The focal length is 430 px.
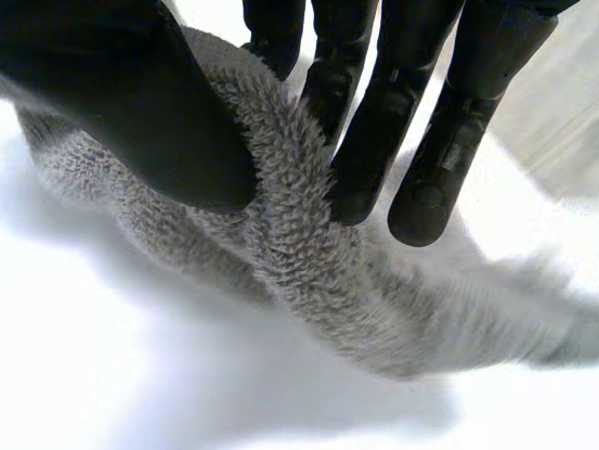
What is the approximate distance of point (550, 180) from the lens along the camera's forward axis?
0.639 metres

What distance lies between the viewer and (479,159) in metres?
0.637

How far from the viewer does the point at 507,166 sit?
26.70 inches

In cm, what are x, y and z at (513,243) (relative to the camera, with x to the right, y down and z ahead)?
(25.5, 2.2, 51.7)

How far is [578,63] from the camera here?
60.0 centimetres

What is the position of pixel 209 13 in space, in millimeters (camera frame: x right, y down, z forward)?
(-119, -280, 563)

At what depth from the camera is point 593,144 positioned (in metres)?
0.597

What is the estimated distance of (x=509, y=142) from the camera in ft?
2.220

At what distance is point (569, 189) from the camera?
622mm

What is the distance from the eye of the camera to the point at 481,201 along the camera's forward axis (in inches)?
21.48

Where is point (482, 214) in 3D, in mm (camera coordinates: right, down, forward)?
(221, -13, 525)

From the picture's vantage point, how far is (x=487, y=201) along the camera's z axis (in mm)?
556
